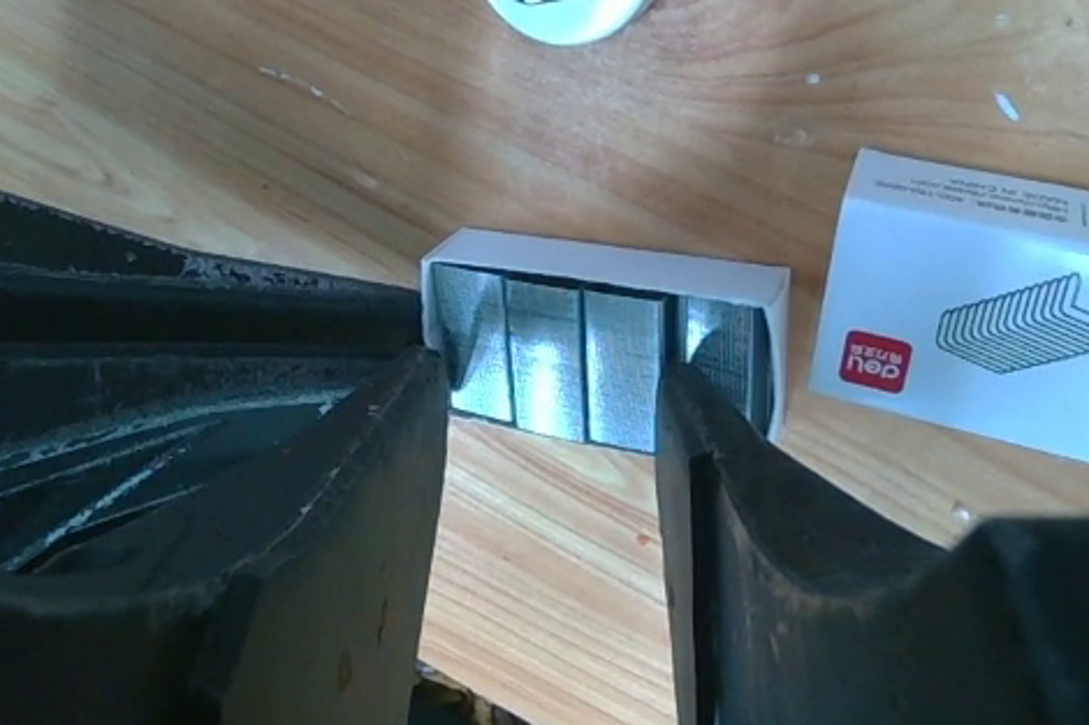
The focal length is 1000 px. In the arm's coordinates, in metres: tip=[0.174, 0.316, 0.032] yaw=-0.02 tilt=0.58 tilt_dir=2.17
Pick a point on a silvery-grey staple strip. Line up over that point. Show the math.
Silvery-grey staple strip: pixel (619, 316)
Where the gripper would land: (553, 364)
Offset right in the picture ≈ 0.011 m
Offset up in the picture ≈ 0.009 m
Picture right, in the arm's axes = (cos(yaw), sin(yaw)) = (cos(-0.02), sin(-0.02)) = (1.000, -0.020)
Picture up, in the arm's axes = (-sin(yaw), cos(yaw)) = (0.020, 1.000)
Move = offset right × picture right + offset up × picture up = 0.011 × (1.000, -0.020) + 0.009 × (0.020, 1.000) = (0.011, 0.009) m
Target = tip + move = (0.174, 0.316) + (0.011, 0.009) = (0.185, 0.325) m
Distance to move = √(0.011² + 0.009²) = 0.014 m
Lined up before moving (within 0.02 m)? 0.014 < 0.02, so yes
